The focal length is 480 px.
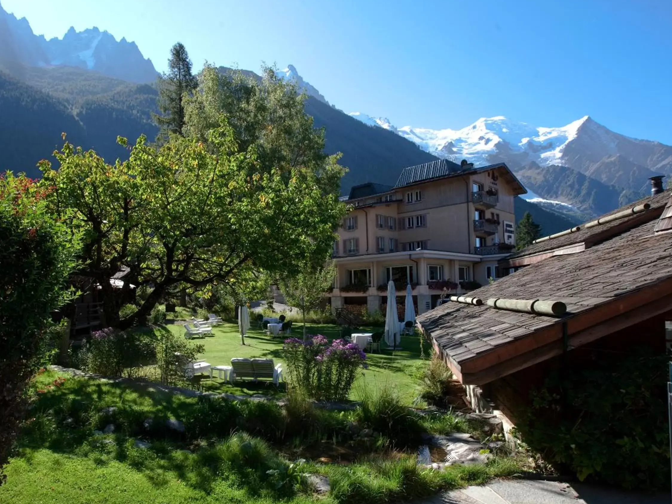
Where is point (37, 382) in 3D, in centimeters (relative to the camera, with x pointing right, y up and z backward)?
(-589, -258, -935)

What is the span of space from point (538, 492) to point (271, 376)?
26.8 ft

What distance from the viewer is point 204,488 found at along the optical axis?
5409 millimetres

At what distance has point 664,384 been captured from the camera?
196 inches

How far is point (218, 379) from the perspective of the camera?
1344cm

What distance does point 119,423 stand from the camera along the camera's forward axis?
25.8 feet

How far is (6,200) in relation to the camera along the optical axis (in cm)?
395

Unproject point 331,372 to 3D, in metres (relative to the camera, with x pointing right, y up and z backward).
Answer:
(-0.09, -2.56, -10.26)

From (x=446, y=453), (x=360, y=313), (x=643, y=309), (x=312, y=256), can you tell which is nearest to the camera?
(x=643, y=309)

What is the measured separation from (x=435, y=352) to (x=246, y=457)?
6.01 meters

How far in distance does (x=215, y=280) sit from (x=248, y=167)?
4506mm

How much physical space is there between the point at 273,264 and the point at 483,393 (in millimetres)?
6440

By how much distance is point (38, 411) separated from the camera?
796 cm

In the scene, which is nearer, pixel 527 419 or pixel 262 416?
pixel 527 419

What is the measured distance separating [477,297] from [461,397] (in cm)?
257

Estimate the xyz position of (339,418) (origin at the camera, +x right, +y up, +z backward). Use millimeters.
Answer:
(52, -2866, -8310)

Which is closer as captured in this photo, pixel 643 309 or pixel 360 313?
pixel 643 309

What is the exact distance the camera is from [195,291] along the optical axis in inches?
589

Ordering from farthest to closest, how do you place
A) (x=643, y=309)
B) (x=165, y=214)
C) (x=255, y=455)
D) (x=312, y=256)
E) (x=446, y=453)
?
(x=312, y=256)
(x=165, y=214)
(x=446, y=453)
(x=255, y=455)
(x=643, y=309)

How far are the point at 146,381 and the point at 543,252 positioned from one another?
11371 millimetres

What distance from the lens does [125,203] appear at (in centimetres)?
1228

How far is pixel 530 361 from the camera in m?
4.63

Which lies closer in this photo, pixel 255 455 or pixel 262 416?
pixel 255 455
